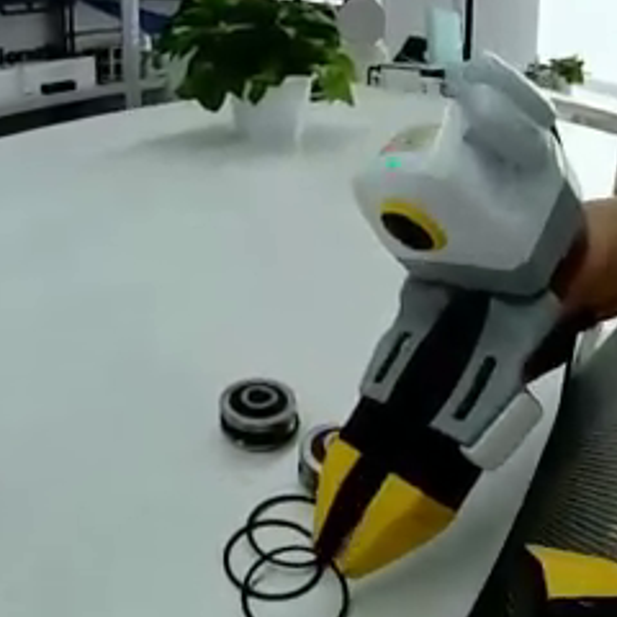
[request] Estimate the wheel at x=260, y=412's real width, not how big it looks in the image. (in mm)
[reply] 41 mm
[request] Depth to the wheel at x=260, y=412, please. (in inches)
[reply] It's 11.2 in away.
